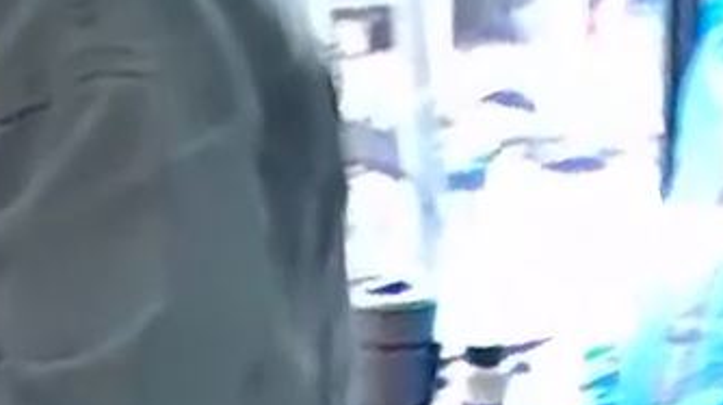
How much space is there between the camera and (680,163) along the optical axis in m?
2.257

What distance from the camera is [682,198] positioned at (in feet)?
7.246

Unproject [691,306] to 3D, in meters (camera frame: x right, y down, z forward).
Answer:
(0.428, 0.134, 2.148)

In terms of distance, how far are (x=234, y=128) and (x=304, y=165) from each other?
57 millimetres

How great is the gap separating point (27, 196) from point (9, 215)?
0.043 ft

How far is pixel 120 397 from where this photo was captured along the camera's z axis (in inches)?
24.35

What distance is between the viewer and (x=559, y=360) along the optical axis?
232.8 centimetres

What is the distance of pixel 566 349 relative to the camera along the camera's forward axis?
2328 mm

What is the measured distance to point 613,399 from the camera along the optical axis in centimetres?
234.7

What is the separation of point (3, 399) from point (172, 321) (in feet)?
0.222

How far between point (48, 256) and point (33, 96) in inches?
2.60

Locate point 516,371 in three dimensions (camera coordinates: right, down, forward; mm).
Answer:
(217, 237, 2336)

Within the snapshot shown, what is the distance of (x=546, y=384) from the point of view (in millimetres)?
2327

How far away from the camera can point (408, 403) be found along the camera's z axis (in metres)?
2.132

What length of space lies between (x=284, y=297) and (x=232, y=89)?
0.289 ft

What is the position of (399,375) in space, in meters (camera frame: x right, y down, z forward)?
(0.048, 0.218, 2.109)

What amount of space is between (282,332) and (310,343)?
0.039 meters

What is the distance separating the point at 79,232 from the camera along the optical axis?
2.137 feet
